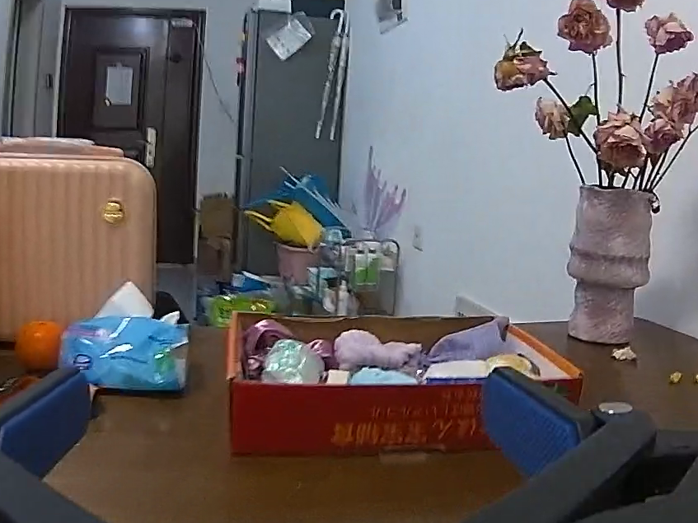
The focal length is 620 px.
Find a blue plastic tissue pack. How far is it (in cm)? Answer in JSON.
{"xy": [127, 352], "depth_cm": 60.9}
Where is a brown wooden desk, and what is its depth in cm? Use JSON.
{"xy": [160, 463], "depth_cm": 47.2}
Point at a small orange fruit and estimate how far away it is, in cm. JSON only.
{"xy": [40, 341], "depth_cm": 63.3}
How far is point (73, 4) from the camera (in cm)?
464.0
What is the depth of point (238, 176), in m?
3.468
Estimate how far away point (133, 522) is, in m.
0.384
